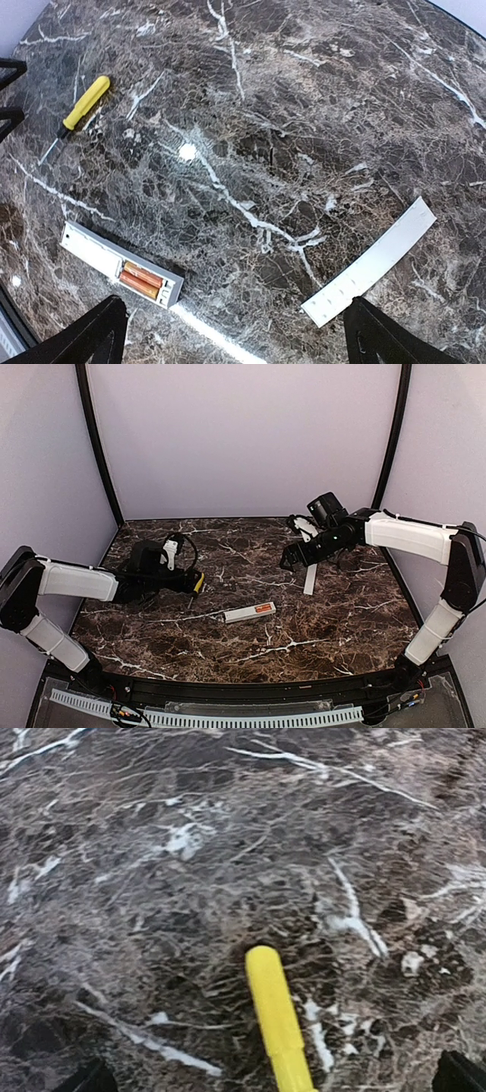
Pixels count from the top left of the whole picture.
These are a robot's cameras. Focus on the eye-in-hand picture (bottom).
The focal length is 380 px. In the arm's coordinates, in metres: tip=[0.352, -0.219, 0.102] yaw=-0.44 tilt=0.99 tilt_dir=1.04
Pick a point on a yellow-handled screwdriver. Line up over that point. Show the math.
Yellow-handled screwdriver: pixel (280, 1040)
Going straight down, the gripper lands at: (254, 1089)
Error right in the picture ≈ 0.012 m
Error up in the picture ≈ 0.024 m
Picture right, in the arm's axes = (cos(yaw), sin(yaw)) = (cos(-0.44), sin(-0.44)) = (0.905, -0.426)
Picture up, in the arm's axes = (-sin(yaw), cos(yaw)) = (0.426, 0.905)
Move = error right * picture right + error up * picture up = 0.012 * (0.905, -0.426) + 0.024 * (0.426, 0.905) = (0.021, 0.017) m
New position = tip + move = (0.352, -0.219) + (0.021, 0.017) = (0.373, -0.202) m
Distance to move = sqrt(0.021^2 + 0.017^2) = 0.027 m
Already lined up (within 0.02 m)? 0.027 >= 0.02, so no
